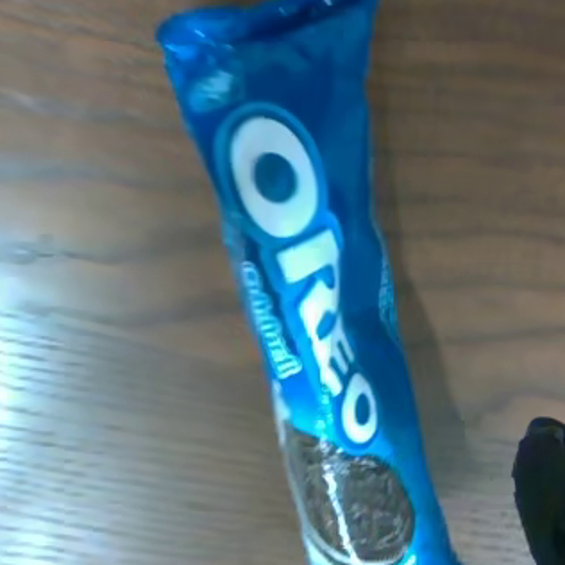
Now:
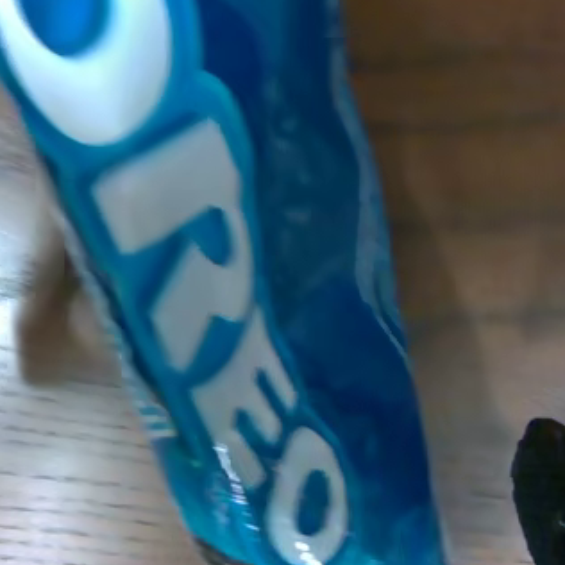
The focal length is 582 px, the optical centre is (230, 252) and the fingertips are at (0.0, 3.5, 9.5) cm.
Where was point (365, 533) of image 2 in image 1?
[385, 431]
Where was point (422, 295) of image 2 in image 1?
[411, 325]
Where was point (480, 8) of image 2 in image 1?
[437, 175]
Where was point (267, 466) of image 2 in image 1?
[343, 385]
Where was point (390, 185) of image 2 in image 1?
[393, 262]
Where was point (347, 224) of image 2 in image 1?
[377, 279]
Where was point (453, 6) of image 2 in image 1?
[424, 174]
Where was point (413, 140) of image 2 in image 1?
[406, 240]
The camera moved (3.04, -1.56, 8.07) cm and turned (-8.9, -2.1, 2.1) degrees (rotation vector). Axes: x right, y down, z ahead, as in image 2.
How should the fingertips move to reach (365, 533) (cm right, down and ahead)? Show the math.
Match in image 1: (385, 431)
Lens distortion: small
Without the rotation = (385, 431) rotated by (8.9, 2.1, -2.1) degrees = (407, 331)
Parallax in y = 331 − 533 = -202 px
Pixels from centre = 331 − 252 = 79 px
Depth = (focal length × move down − pixels from centre × move ahead) ÷ parallax = (582 × (-1.56) − 79 × 8.07) ÷ (-202) = (-907.92 − 637.53) ÷ (-202) = -1545.45 ÷ (-202) = 7.7 cm
Right of the camera = (x − centre x) × depth ÷ focal length = (365 − 230) × 7.7 ÷ 582 = 1.8 cm
Down from the camera = (y − centre y) × depth ÷ focal length = (533 − 252) × 7.7 ÷ 582 = 3.7 cm
From the fingertips = (right, down, depth) − fingertips = (1.8, 3.7, 7.7) − (0.0, 3.5, 9.5) = (1.8, 0.2, -1.8) cm
Would the fingertips close on that exact spot? yes
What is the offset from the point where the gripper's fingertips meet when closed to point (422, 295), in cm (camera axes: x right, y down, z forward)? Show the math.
Match in image 1: (411, 325)
Lens distortion: small
Without the rotation = (411, 325) rotated by (8.9, 2.1, -2.1) degrees = (434, 227)
Parallax in y = 227 − 295 = -68 px
Pixels from centre = 227 − 252 = -25 px
Depth = (focal length × move down − pixels from centre × move ahead) ÷ parallax = (582 × (-1.56) − (-25) × 8.07) ÷ (-68) = (-907.92 − (-201.75)) ÷ (-68) = -706.17 ÷ (-68) = 10.4 cm
Right of the camera = (x − centre x) × depth ÷ focal length = (422 − 230) × 10.4 ÷ 582 = 3.4 cm
Down from the camera = (y − centre y) × depth ÷ focal length = (295 − 252) × 10.4 ÷ 582 = 0.8 cm
From the fingertips = (right, down, depth) − fingertips = (3.4, 0.8, 10.4) − (0.0, 3.5, 9.5) = (3.4, -2.7, 0.9) cm
Would the fingertips close on that exact spot? no
